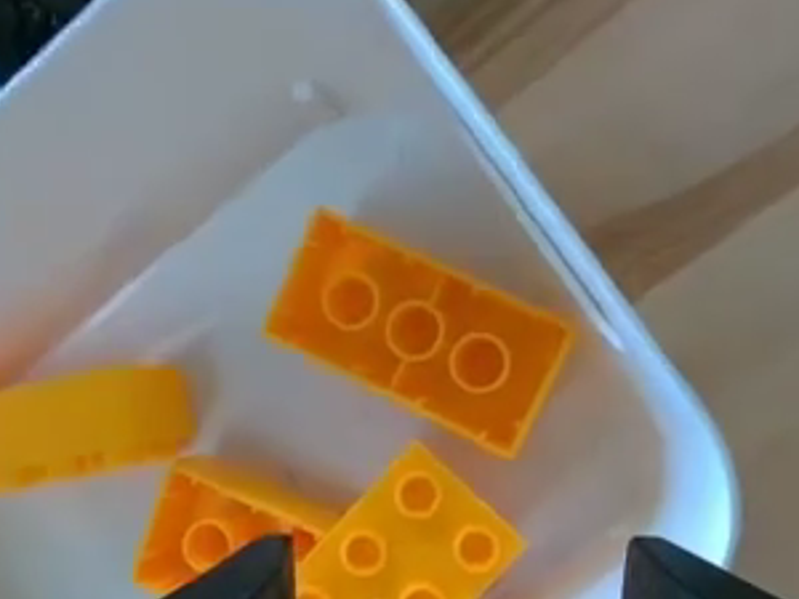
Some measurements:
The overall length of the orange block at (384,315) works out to 0.063 m.
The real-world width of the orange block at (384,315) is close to 0.030 m.
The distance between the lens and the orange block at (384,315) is 0.193 m.
